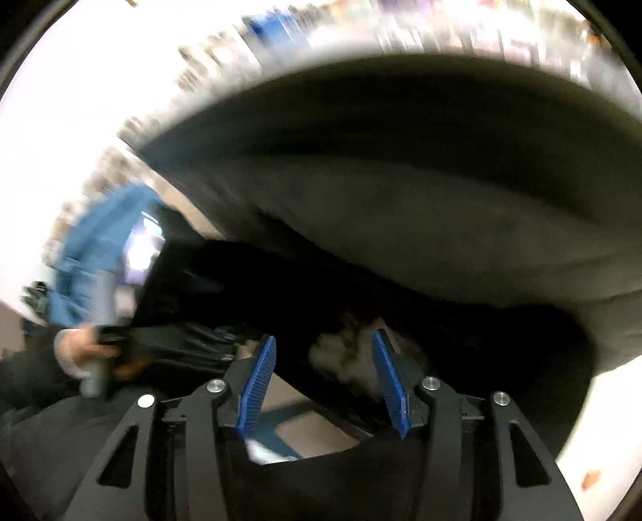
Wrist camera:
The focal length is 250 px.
**The surface at x=228, y=388 is less than 180 mm from camera, true? Write 1 for yes and 0 for no.**
1

**How distant is the surface at x=228, y=388 from the surface at x=401, y=385?**
~61 mm

**The surface at x=385, y=345 is how far from the surface at x=359, y=90?**
~105 mm

**Depth reading at the surface at x=401, y=385?**
~79 mm

**Need depth of the surface at x=195, y=444 from the camera.**
~46 mm

**Depth to the surface at x=385, y=345, please.**
~108 mm

**Please tell me the depth of the surface at x=239, y=412 as seen from the camera.**
~66 mm

